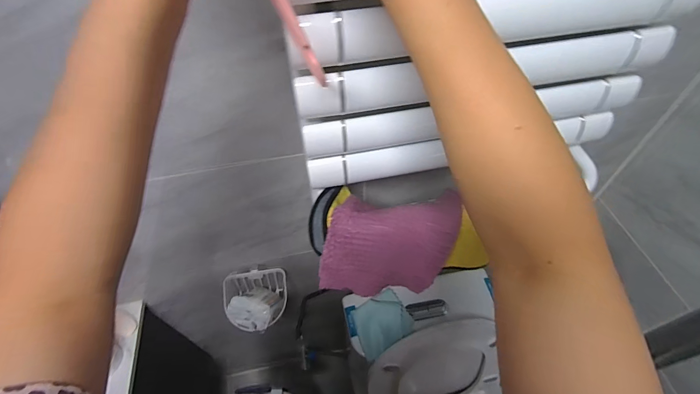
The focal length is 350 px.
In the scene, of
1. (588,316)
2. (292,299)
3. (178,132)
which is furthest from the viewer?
(292,299)

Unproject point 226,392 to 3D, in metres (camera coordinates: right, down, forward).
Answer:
(-0.436, 0.688, 1.226)

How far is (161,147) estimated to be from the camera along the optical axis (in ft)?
1.515

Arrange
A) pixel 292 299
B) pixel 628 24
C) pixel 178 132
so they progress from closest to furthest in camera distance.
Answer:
pixel 628 24, pixel 178 132, pixel 292 299

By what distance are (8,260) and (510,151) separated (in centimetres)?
31.4

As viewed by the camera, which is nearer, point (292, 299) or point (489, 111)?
point (489, 111)

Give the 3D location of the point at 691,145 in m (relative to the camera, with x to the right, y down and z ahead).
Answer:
(0.647, -0.098, 0.658)

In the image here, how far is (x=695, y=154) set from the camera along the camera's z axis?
0.655 metres

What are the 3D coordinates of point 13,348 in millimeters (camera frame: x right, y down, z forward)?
(-200, 90, 207)

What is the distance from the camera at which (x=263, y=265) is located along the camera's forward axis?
787mm

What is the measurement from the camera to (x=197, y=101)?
447 millimetres

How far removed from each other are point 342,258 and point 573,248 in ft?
0.952

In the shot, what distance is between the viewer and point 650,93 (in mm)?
624

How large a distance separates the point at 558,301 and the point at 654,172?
0.733 meters

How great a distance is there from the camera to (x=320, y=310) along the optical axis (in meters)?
1.343

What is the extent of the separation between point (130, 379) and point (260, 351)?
66.5cm

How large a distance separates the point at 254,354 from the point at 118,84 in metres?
1.300

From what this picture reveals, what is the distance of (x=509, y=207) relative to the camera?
0.743 feet

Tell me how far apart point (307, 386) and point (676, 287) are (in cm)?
117.2

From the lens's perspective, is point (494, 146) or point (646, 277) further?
point (646, 277)

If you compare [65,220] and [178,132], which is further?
[178,132]

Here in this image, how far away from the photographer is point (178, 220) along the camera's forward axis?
0.651 meters

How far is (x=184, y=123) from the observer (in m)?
0.456
